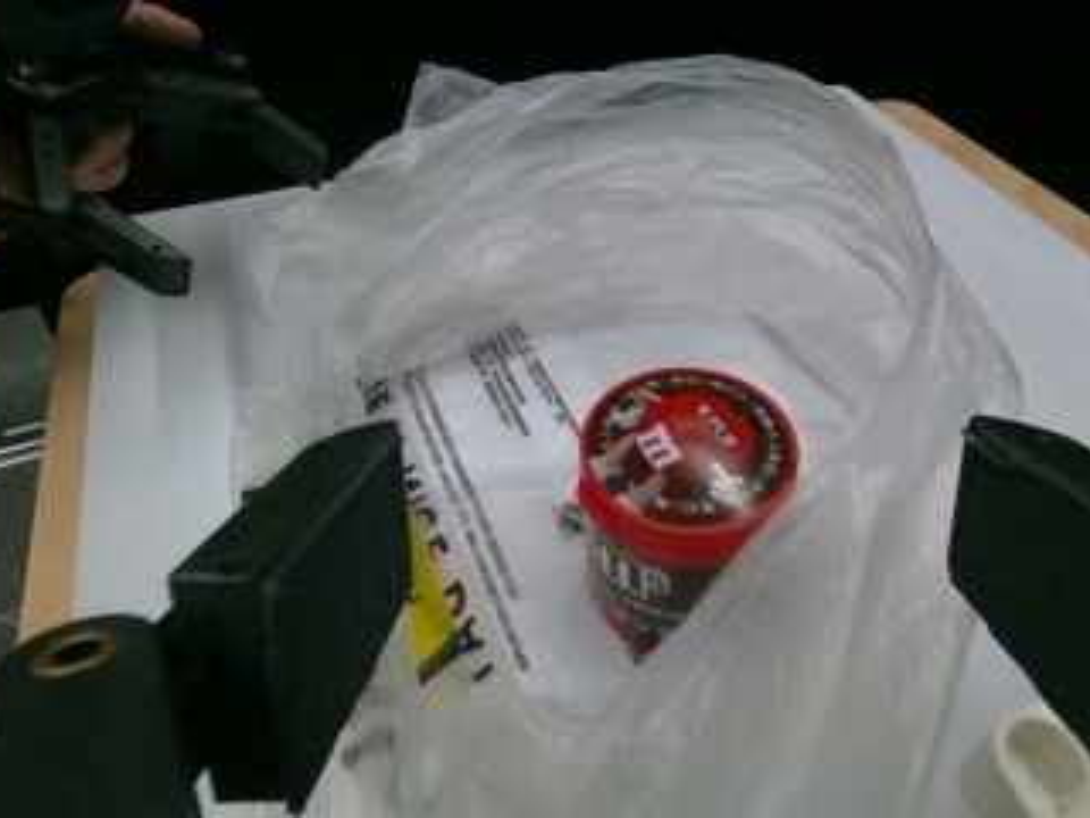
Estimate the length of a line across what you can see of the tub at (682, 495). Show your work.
True size ~ 7.6 cm
Edge pixels: (591, 568), (748, 385)
Size in the image = sqrt((748 - 591)**2 + (568 - 385)**2) = 241 px
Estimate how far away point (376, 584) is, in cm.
8.5
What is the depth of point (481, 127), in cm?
28.4
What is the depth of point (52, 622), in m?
0.265
